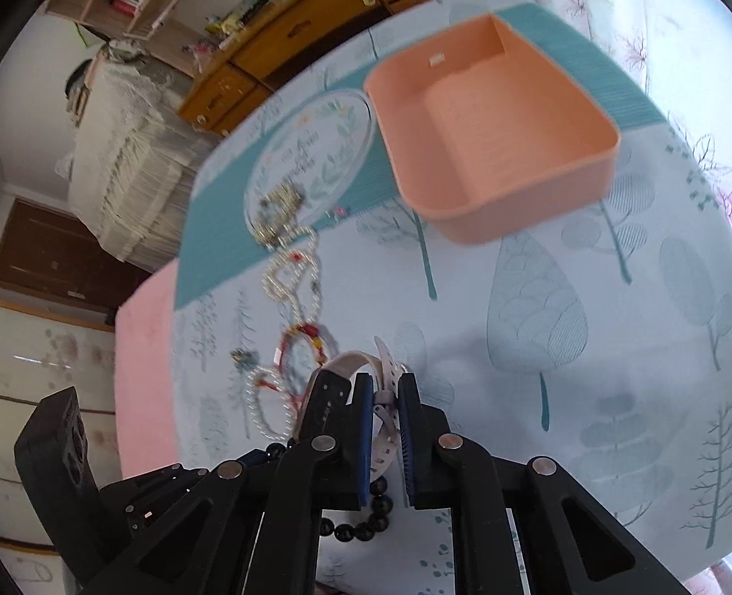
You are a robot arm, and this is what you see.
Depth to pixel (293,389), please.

9.1 inches.

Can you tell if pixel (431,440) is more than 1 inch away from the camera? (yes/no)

yes

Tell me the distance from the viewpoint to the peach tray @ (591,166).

It's 3.8 inches away.

